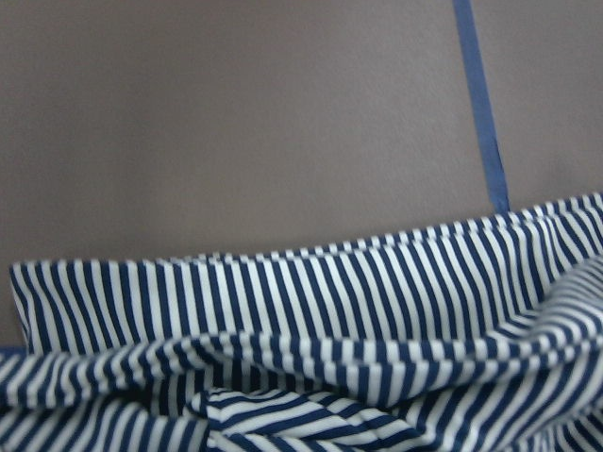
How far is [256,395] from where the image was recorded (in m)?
0.161

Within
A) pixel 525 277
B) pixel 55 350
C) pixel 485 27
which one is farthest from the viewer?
pixel 485 27

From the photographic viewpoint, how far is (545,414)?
158mm

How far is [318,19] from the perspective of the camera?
231 millimetres

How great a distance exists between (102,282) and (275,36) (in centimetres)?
14.7

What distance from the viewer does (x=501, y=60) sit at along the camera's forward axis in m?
0.229

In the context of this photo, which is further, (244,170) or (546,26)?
(546,26)

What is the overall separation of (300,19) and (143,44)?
0.081 m

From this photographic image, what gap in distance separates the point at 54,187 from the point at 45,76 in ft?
0.193

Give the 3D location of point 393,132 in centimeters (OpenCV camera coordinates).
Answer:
(4.4, -4.5, 21.4)

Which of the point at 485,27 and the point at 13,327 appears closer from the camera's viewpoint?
the point at 13,327

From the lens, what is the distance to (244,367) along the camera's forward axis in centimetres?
16.5

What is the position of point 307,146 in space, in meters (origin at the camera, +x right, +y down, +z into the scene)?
(0.003, -0.038, 0.209)

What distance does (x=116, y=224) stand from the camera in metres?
0.193

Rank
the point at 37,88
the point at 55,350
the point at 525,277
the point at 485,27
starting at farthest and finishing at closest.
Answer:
the point at 485,27, the point at 37,88, the point at 525,277, the point at 55,350

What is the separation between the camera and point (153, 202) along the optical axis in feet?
0.643

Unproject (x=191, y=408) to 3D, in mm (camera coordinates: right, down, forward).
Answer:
(-41, 67, 162)

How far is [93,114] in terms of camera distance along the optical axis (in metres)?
0.207

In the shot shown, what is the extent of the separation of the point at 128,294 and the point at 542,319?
16.4 centimetres

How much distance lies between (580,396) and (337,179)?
0.419 ft

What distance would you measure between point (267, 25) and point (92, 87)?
0.093 m

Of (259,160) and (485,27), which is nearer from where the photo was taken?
(259,160)

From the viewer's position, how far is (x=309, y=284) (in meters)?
0.181
